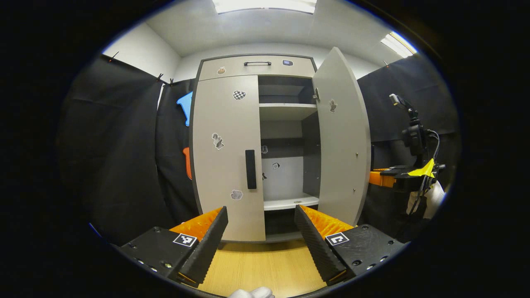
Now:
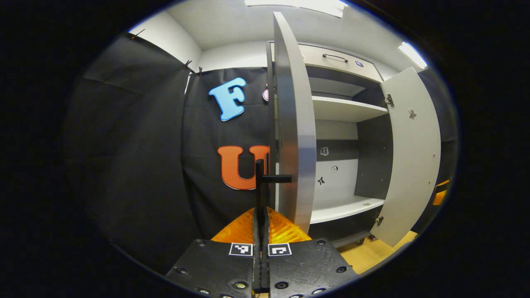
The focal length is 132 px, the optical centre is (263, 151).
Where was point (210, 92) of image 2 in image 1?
[177, 102]
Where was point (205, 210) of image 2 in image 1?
[177, 202]
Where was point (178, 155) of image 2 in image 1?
[154, 155]
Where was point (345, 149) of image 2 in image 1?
[287, 147]
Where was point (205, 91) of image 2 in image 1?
[173, 101]
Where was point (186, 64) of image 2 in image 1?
[159, 77]
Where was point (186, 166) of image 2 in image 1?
[160, 164]
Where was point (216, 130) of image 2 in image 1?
[182, 133]
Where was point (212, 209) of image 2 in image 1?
[182, 200]
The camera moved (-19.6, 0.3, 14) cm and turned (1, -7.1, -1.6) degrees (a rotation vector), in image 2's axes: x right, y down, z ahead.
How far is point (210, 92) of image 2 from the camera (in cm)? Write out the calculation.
Same point in image 1: (177, 102)
Lens distortion: too large to triangulate
Depth ≈ 72.0 cm
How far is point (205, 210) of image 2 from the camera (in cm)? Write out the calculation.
Same point in image 1: (177, 202)
Lens distortion: too large to triangulate
Depth ≈ 71.4 cm
